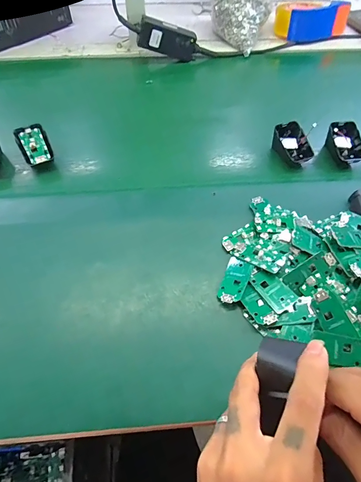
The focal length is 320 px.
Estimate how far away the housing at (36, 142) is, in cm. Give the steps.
Endpoints: (26, 126), (40, 164)
Physical size ≈ 6.3 cm
Apparent size = √((40 − 26)² + (164 − 126)²) = 40 px
Distance from the camera = focal length × physical size ÷ apparent size = 320 × 6.3 ÷ 40 = 50.4 cm
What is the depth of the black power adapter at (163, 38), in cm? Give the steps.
Endpoints: (139, 31), (195, 50)
Physical size ≈ 12.1 cm
Apparent size = √((195 − 139)² + (50 − 31)²) = 59 px
Distance from the camera = focal length × physical size ÷ apparent size = 320 × 12.1 ÷ 59 = 65.6 cm
